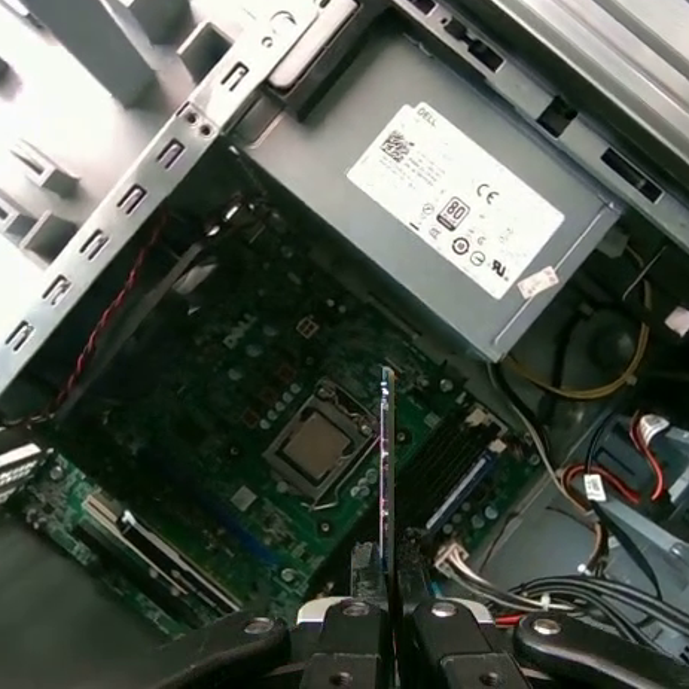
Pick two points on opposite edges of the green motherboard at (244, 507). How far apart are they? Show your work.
Actual size ≈ 24.6 cm
Opposite edges: (146, 615), (407, 331)
Size in the image = √((407 − 146)² + (615 − 331)²) = 386 px
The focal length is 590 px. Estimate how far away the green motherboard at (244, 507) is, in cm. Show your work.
Depth = focal length × actual size ÷ size in the image = 590 × 24.6 ÷ 386 = 37.6 cm
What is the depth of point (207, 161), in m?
0.23
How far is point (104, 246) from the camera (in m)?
0.22
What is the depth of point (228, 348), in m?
0.37
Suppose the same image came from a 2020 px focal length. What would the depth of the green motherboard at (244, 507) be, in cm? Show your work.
Depth = focal length × actual size ÷ size in the image = 2020 × 24.6 ÷ 386 = 128.7 cm
